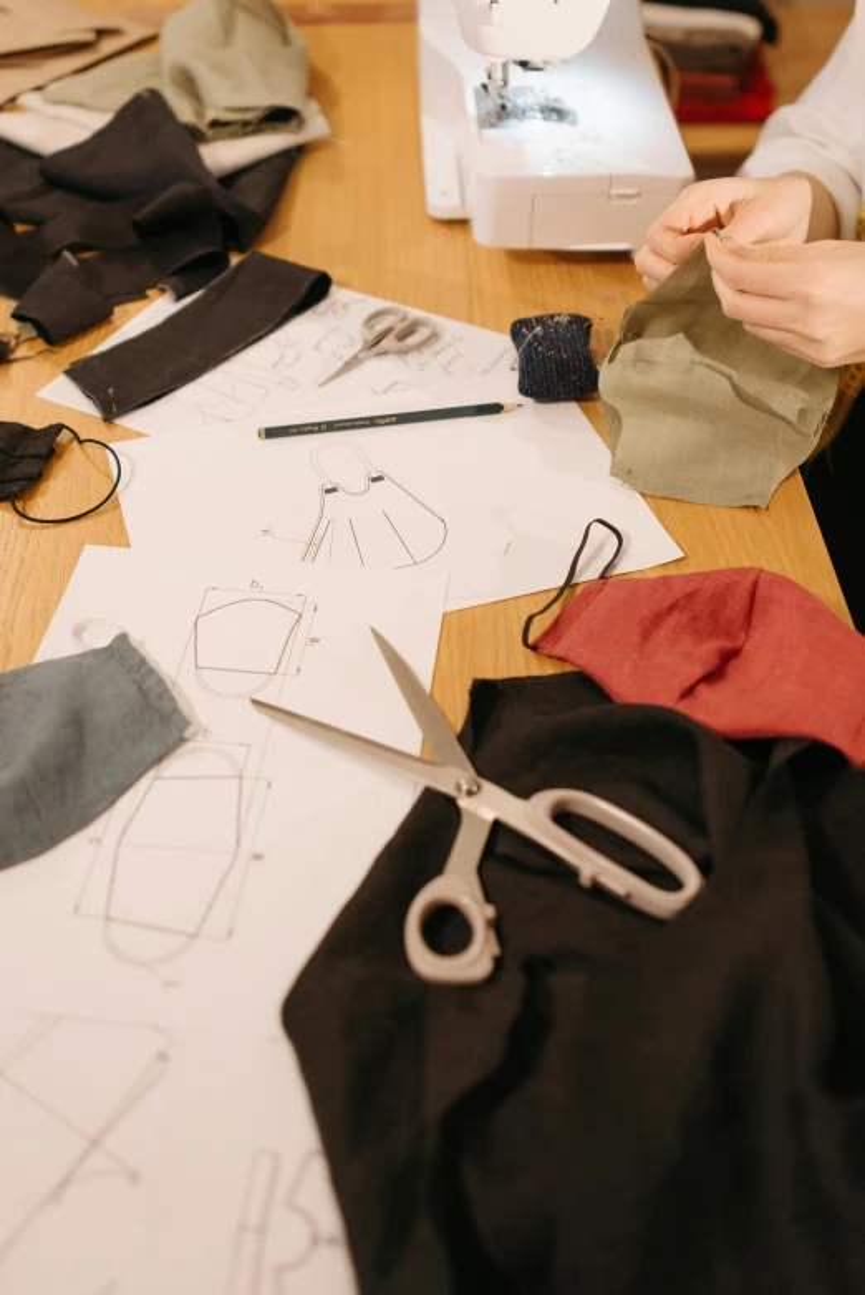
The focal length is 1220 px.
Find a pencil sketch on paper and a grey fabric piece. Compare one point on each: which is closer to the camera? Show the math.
Pencil sketch on paper: at (323, 351), depth ~ 70.8 cm
Grey fabric piece: at (706, 399), depth ~ 62.3 cm
Comparison: 62.3 < 70.8
Closer to the camera: grey fabric piece
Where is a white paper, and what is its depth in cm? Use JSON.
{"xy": [411, 504], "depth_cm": 63.0}
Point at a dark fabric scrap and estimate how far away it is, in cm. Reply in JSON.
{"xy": [199, 335], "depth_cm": 70.8}
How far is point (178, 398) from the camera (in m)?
0.684
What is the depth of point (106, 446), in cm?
65.4
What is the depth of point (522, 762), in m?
0.528
